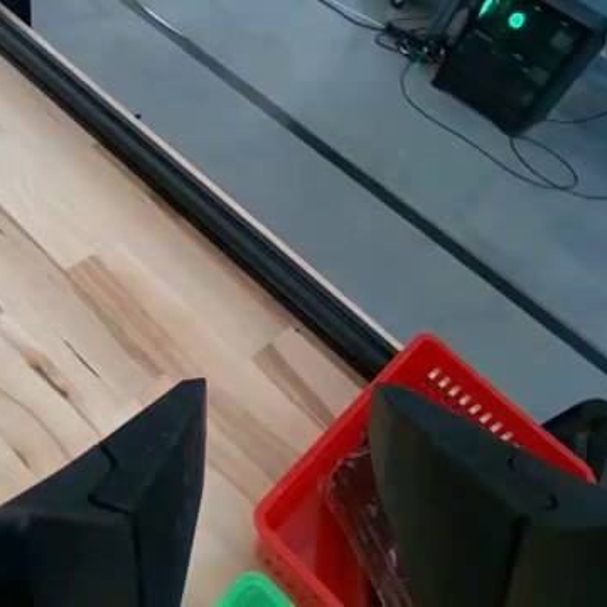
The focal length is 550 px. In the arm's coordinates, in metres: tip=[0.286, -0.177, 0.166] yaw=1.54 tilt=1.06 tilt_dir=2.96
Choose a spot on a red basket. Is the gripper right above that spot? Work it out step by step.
Red basket: at (294, 558)
Going straight down, the gripper lands at: (159, 592)
Offset right in the picture: about 0.045 m
Offset up in the picture: about 0.003 m
Picture right, in the arm's axes = (cos(yaw), sin(yaw)) = (cos(1.54), sin(1.54)) = (0.031, 1.000)
Picture up, in the arm's axes = (-sin(yaw), cos(yaw)) = (-1.000, 0.031)
Move = offset right * picture right + offset up * picture up = 0.045 * (0.031, 1.000) + 0.003 * (-1.000, 0.031) = (-0.002, 0.045) m
New position = tip + move = (0.286, -0.177) + (-0.002, 0.045) = (0.284, -0.132) m
Length of the move = sqrt((-0.002)^2 + 0.045^2) = 0.045 m
Lined up (within 0.02 m)? 0.045 >= 0.02, so no
